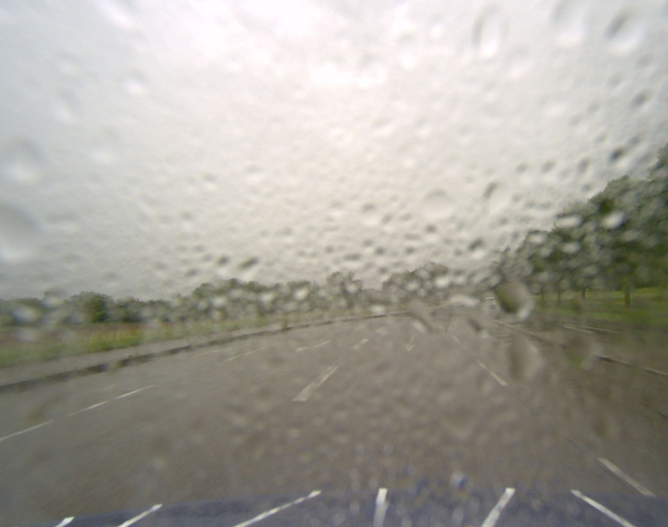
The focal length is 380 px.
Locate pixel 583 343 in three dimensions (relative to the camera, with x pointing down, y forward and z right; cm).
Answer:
(276, 1182, 870)

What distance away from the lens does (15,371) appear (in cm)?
1095

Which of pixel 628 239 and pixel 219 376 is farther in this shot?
pixel 628 239

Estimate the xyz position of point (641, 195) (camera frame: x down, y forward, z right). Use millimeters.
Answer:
(-5553, 28096, 25017)

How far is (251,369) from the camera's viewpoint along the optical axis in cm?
961

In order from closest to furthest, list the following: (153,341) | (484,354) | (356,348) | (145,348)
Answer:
(484,354)
(356,348)
(145,348)
(153,341)

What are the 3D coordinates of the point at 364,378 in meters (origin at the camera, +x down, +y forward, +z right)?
(2.45, 7.74, 0.69)

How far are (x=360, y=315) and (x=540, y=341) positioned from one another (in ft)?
72.7

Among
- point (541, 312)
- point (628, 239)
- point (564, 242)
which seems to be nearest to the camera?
point (628, 239)

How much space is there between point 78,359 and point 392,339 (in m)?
10.5

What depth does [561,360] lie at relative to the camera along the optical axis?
8.68 meters

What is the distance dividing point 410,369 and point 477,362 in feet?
6.09

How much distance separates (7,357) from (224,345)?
6825 millimetres

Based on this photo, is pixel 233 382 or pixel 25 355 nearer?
pixel 233 382

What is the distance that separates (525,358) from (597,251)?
90.7 feet

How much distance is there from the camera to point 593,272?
3704 cm

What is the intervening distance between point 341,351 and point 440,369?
14.3 ft

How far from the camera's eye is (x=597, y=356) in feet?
30.0

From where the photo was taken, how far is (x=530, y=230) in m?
56.9

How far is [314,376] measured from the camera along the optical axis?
8216mm

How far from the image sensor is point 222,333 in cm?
2060

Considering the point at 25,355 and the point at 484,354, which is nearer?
the point at 484,354

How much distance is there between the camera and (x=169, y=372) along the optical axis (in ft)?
33.2
